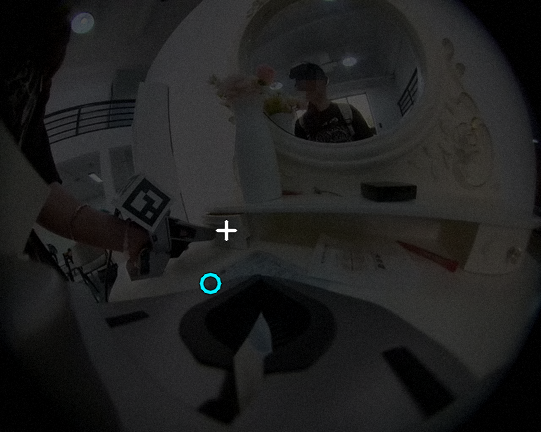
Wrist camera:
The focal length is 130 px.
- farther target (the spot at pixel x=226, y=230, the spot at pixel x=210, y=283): The spot at pixel x=226, y=230
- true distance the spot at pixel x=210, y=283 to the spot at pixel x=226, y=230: 11.5 cm
